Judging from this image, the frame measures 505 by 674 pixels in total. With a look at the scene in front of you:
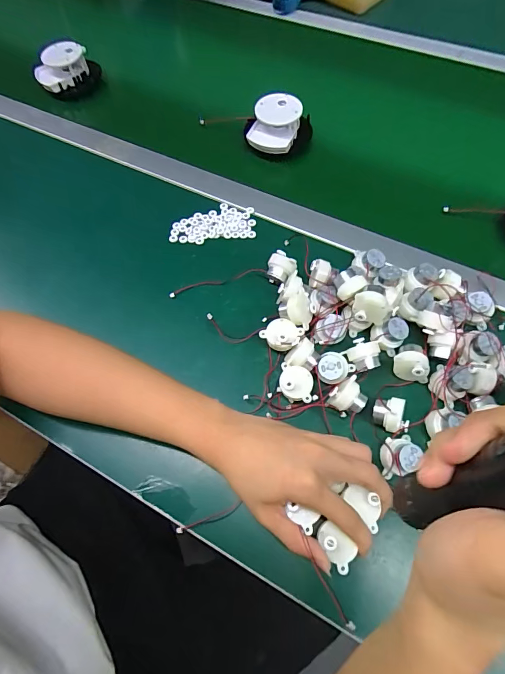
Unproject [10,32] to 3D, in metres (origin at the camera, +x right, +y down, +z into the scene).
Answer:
(-0.623, -0.784, 0.959)

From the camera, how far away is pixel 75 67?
0.60m

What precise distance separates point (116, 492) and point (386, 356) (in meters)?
0.38

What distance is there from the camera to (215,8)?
2.485 feet

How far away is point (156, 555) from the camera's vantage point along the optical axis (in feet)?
1.50

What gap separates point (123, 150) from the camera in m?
0.55

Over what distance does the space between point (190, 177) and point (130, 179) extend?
87 mm

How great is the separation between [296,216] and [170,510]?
0.37m

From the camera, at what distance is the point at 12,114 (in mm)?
595

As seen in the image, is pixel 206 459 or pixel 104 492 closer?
pixel 206 459

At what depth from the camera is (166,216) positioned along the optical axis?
497 millimetres

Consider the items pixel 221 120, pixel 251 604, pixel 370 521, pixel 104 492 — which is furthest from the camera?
pixel 221 120

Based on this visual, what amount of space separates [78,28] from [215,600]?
1211mm

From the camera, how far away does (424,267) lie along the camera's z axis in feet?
1.34

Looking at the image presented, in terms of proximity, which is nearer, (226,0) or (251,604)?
(251,604)

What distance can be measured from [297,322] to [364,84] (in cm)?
51.9

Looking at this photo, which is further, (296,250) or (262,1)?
(262,1)

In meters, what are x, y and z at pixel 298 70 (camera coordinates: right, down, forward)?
(0.086, -0.494, 0.692)

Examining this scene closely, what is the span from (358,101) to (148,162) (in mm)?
413

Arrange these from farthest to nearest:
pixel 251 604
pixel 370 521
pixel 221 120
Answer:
pixel 221 120 → pixel 251 604 → pixel 370 521

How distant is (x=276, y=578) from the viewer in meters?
0.32

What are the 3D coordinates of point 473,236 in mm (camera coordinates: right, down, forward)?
(272, -124, 461)

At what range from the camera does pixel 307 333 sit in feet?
1.26
